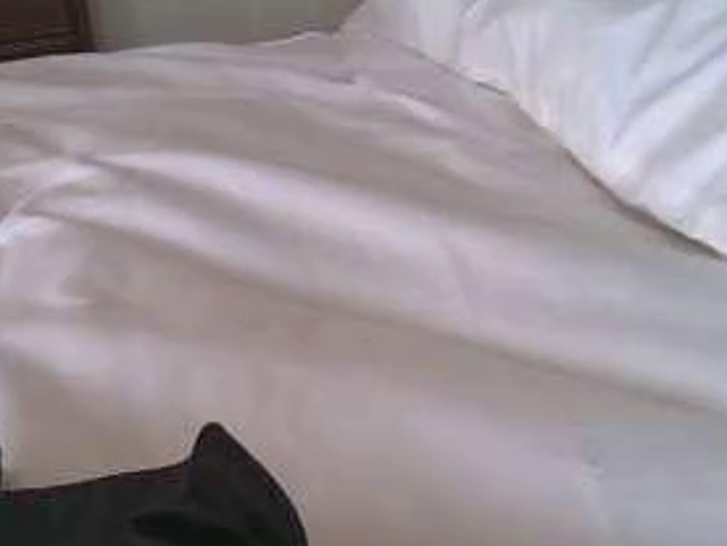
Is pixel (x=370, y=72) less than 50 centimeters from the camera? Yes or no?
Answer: no
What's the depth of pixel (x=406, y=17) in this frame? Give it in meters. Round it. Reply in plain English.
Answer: Measured from the camera, pixel (x=406, y=17) is 1.11 meters away.
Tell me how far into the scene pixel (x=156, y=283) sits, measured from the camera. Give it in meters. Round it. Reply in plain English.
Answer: Seen from the camera, pixel (x=156, y=283) lies at a depth of 0.52 meters.
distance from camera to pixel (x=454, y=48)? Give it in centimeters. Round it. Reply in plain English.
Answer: From where the picture was taken, pixel (x=454, y=48) is about 94 centimeters away.
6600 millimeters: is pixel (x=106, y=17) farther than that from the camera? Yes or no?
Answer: no
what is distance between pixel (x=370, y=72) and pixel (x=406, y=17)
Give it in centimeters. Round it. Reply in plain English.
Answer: From pixel (x=370, y=72) to pixel (x=406, y=17) it is 14 centimeters.
